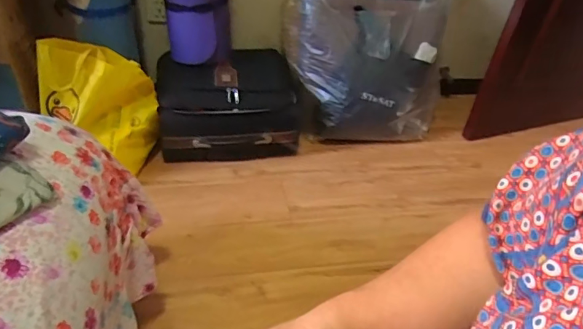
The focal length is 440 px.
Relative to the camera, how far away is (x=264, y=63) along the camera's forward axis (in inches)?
57.70

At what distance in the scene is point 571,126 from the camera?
71.99 inches

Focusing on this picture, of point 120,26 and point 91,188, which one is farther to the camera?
point 120,26

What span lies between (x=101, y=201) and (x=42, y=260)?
0.164m

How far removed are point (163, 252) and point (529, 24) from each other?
137.1cm

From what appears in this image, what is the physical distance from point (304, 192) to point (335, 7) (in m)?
0.591

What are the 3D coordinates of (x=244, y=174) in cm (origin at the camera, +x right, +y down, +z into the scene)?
(-14.5, 3.1, 135.9)

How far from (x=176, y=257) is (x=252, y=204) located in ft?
0.883

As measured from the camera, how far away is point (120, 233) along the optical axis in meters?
0.723

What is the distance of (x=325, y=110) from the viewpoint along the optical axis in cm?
142.6

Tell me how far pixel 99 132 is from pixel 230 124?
1.217ft

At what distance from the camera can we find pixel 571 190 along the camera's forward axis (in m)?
0.278

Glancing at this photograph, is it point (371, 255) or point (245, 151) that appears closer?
point (371, 255)

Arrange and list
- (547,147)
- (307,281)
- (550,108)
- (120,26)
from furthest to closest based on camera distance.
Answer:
(550,108)
(120,26)
(307,281)
(547,147)

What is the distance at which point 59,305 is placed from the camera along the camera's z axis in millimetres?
514

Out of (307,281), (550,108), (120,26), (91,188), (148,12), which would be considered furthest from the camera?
(550,108)

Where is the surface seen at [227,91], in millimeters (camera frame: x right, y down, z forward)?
(-191, -218, 1323)

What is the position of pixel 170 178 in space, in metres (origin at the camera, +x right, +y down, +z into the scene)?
(-0.367, 0.042, 1.339)

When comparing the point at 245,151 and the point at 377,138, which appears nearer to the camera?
the point at 245,151

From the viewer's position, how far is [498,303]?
28.0 centimetres

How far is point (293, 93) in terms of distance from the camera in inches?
56.61

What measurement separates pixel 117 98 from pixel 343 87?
70.2 cm

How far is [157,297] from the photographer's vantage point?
99.2 centimetres
